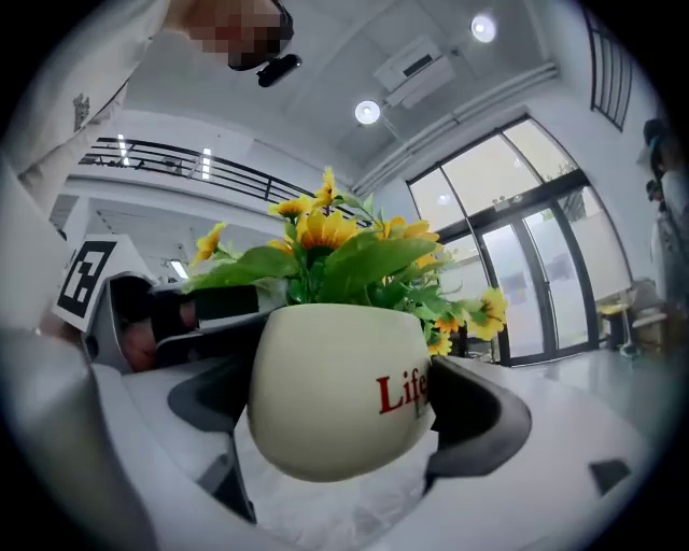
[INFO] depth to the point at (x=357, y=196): 452.4 cm
